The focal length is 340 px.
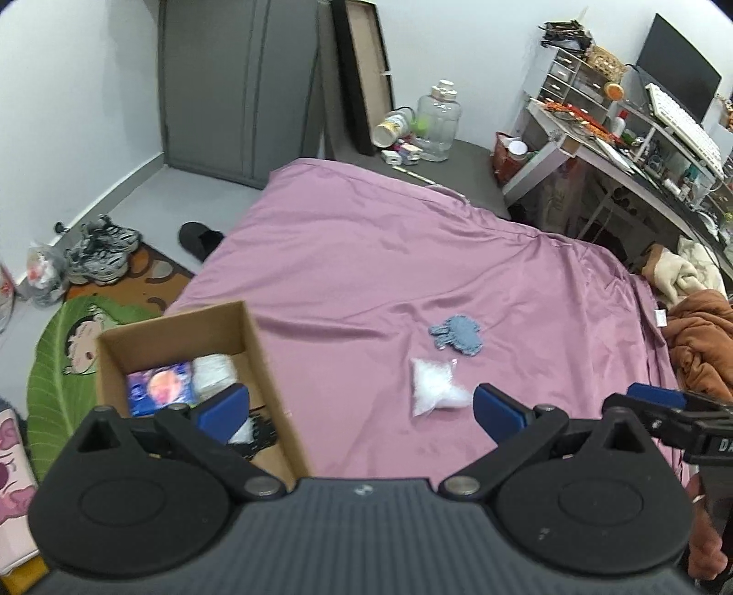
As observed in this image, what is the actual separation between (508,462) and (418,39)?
1145 mm

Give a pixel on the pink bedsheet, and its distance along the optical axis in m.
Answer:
(390, 256), 0.512 m

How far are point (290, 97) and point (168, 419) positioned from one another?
49.45 inches

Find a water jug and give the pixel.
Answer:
(438, 121)

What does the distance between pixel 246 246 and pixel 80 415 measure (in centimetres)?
69.4

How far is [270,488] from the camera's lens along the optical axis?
0.060 meters

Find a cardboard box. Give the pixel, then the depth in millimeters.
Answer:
(253,340), 299 millimeters

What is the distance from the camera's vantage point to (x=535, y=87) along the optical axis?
72.5 centimetres

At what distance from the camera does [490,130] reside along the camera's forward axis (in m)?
0.969

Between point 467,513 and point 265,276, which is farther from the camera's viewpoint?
point 265,276

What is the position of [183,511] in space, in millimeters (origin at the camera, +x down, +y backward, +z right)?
(39, -49, -33)

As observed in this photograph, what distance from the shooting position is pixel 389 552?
0.045 metres

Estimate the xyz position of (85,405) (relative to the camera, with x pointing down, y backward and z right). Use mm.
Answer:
(263, -648, -727)

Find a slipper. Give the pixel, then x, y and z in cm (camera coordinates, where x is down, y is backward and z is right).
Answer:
[199,238], at (-21.4, -99.5, -52.1)

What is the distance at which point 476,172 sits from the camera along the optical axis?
86.9 cm

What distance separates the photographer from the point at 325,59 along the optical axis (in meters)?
0.583

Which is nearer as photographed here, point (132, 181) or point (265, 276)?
point (265, 276)

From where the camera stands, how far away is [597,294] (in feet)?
1.893

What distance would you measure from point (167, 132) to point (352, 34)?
43.65 inches

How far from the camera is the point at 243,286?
428 millimetres

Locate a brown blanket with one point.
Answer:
(701, 339)

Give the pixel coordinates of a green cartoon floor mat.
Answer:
[60,362]
